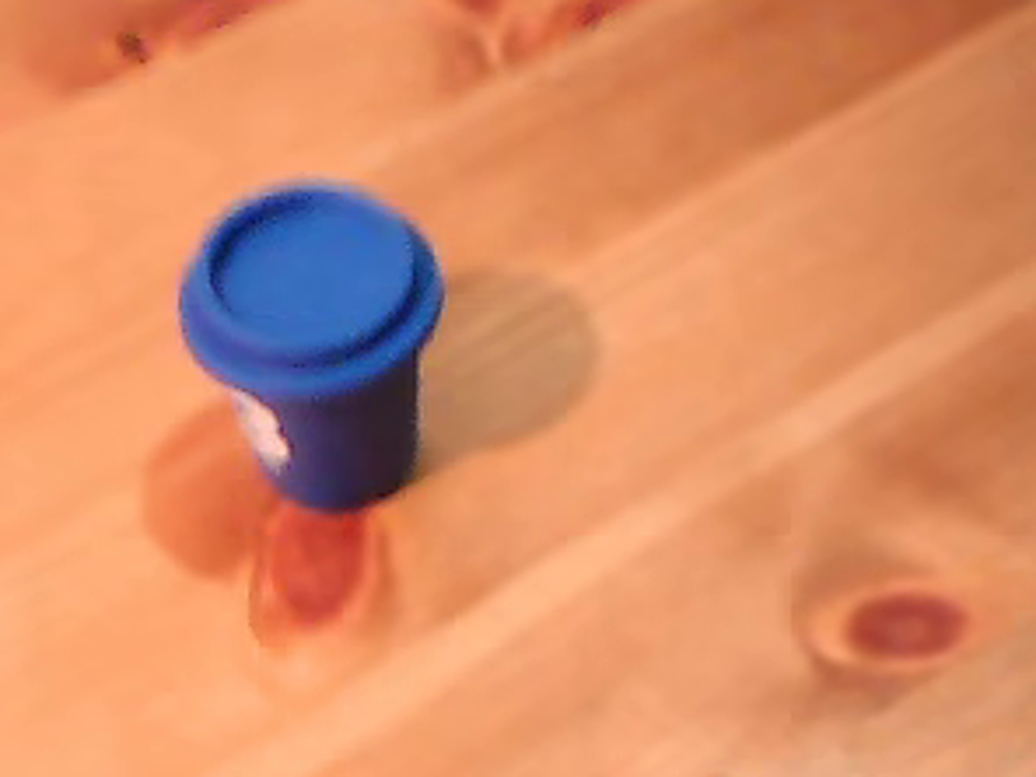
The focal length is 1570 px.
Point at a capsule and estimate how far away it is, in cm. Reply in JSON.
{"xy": [316, 334], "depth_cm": 21.3}
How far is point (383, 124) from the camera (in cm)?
29.7
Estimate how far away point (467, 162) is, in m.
0.29
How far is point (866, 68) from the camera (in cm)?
29.2
